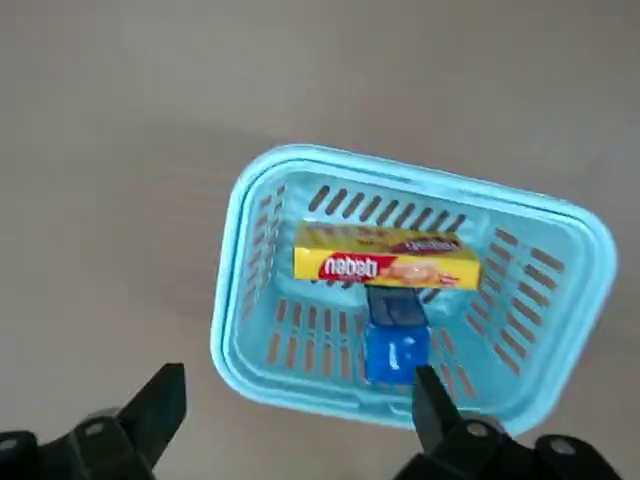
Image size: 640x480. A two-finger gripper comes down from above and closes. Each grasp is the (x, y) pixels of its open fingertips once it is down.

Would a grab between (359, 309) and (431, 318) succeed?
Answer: Yes

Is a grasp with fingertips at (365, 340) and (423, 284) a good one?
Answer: No

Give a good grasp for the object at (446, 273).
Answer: [[352, 304], [441, 320]]

